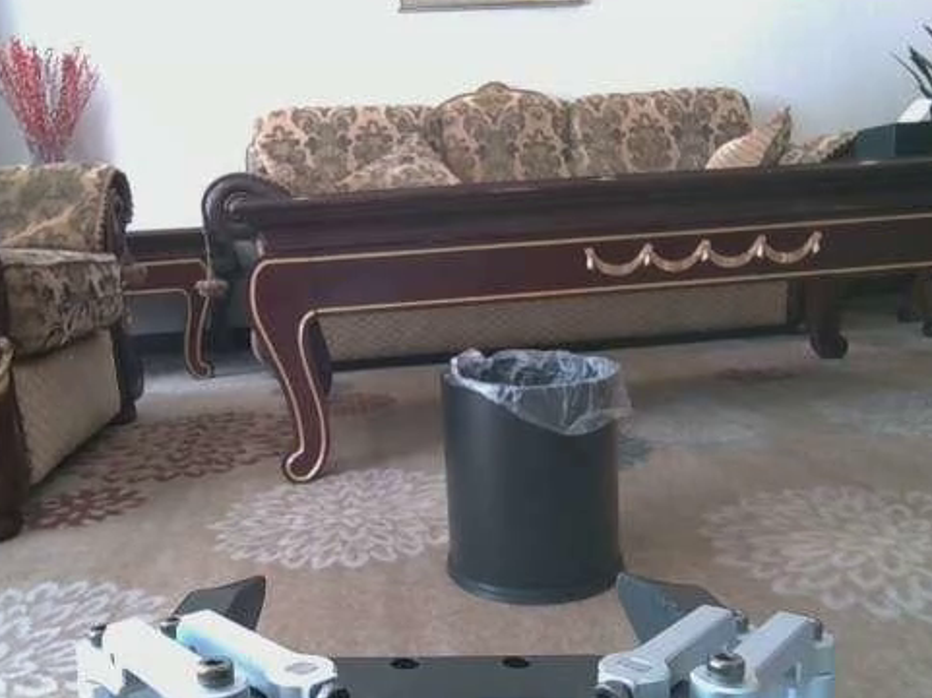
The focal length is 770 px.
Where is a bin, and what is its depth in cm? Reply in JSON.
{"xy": [531, 485], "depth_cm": 86.7}
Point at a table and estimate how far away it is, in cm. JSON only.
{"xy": [615, 253], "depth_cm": 139.4}
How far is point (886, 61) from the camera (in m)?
3.423
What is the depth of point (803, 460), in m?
1.341
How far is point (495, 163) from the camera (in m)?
3.050
